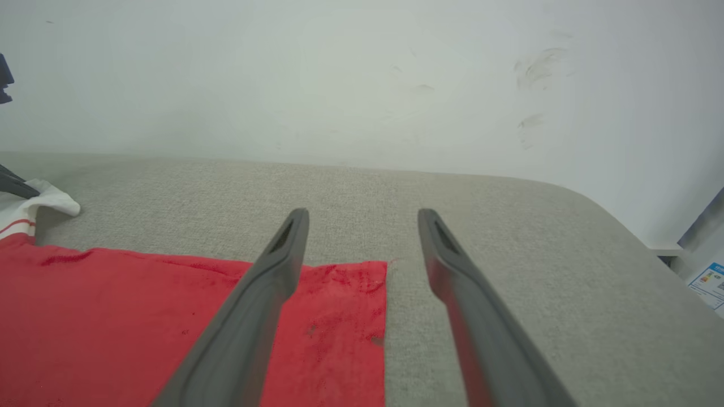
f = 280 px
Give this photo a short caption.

Open gripper above a red cloth on a grey surface

At what distance from the camera does the spot at pixel 169,210 appear? Tell me briefly.

Close to 25.7 cm.

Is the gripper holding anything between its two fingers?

No, nothing

Would the spot at pixel 451,381 be farther from the viewpoint than the spot at pixel 223,67? (yes/no)

no

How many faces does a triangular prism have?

Five

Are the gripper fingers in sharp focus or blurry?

Blurry

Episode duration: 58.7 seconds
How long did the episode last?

58.7 seconds

Say which is nearer to the lens: the spot at pixel 77,297 or the white wall at 339,74. Answer in a sentence.

The spot at pixel 77,297 is nearer.

